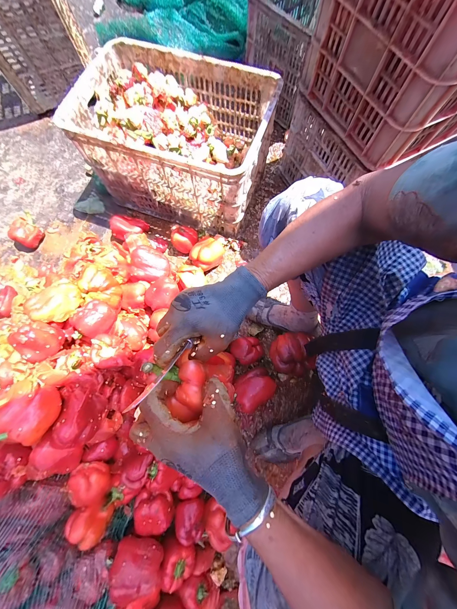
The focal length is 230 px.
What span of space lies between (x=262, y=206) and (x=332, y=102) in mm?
359

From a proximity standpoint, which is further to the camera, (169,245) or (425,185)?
(169,245)

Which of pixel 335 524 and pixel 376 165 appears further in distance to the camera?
pixel 376 165

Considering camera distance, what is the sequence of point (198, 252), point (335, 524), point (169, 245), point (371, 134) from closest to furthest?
point (335, 524) → point (371, 134) → point (198, 252) → point (169, 245)

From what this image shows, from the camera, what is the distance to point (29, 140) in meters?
0.970

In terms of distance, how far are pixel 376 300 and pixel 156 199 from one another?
0.704 meters

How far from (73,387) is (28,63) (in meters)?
1.234

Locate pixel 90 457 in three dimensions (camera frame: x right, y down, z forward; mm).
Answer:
(-305, 339, 508)

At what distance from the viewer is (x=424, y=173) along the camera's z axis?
0.675ft

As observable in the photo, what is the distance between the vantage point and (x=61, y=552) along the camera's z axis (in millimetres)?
479

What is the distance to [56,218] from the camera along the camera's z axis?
33.84 inches

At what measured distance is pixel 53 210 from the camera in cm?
86.8

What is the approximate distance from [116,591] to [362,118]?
1.089 m

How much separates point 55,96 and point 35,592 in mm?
1550

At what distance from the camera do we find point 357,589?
19.8 cm

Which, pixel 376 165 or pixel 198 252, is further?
pixel 198 252

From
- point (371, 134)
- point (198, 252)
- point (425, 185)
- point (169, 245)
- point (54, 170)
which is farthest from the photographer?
point (54, 170)

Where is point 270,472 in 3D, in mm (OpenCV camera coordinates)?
(116, 463, 630)

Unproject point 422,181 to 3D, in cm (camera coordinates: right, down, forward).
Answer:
(17.4, -11.0, 20.6)

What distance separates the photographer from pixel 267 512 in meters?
0.215

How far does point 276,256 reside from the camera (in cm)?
28.3

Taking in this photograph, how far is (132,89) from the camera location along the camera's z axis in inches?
25.57

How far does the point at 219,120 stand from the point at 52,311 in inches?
30.60
